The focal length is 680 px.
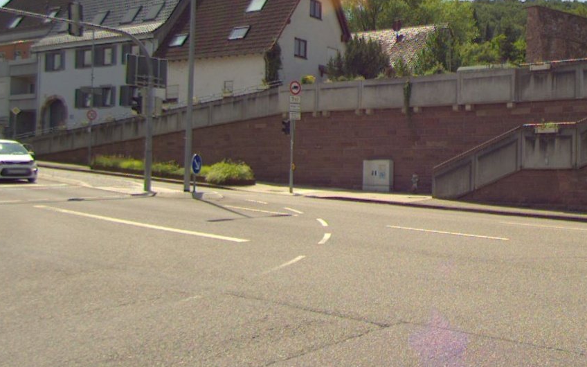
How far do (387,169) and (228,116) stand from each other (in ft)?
35.1

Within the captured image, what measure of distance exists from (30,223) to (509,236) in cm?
876

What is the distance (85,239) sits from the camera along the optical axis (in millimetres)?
11522

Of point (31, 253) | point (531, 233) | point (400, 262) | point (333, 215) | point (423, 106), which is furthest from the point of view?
point (423, 106)

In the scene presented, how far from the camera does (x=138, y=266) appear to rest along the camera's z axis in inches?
351

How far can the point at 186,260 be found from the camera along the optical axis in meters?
9.15

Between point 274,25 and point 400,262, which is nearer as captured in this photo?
point 400,262

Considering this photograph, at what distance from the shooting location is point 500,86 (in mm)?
25378

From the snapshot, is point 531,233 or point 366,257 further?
point 531,233

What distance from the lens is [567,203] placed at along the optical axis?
68.9 feet

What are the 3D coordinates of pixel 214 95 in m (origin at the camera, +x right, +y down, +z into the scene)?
(-4.02, -4.46, 37.08)

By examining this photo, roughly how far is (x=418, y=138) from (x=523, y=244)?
1833 centimetres

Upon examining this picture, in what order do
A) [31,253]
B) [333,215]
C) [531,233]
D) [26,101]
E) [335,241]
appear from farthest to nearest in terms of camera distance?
[26,101]
[333,215]
[531,233]
[335,241]
[31,253]

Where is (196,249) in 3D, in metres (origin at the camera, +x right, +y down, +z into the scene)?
(-1.36, 0.91, 10.37)

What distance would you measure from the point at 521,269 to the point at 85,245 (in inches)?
250

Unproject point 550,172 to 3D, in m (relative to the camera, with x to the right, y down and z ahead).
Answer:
(8.48, -0.32, 21.53)

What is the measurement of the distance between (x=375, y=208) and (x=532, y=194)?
7.72 meters

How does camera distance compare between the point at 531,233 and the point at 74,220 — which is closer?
the point at 531,233

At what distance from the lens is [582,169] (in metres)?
20.7

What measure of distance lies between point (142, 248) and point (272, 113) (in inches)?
962

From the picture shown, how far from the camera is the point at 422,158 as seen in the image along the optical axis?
28.5 m

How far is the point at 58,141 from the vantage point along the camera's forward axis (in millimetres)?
46874

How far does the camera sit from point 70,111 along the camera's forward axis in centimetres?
5320
